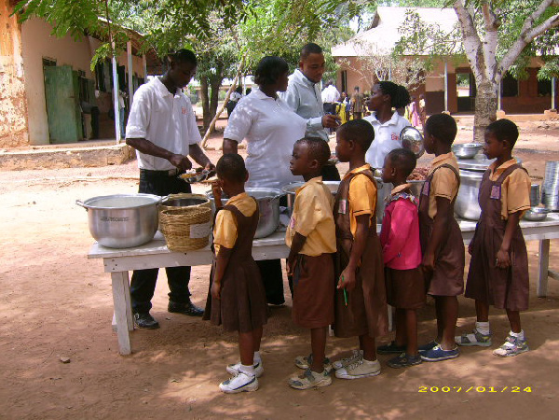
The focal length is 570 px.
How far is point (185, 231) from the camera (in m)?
3.115
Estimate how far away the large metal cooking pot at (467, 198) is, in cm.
355.3
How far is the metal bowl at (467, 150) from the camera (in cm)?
407.4
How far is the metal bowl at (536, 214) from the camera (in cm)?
361.5
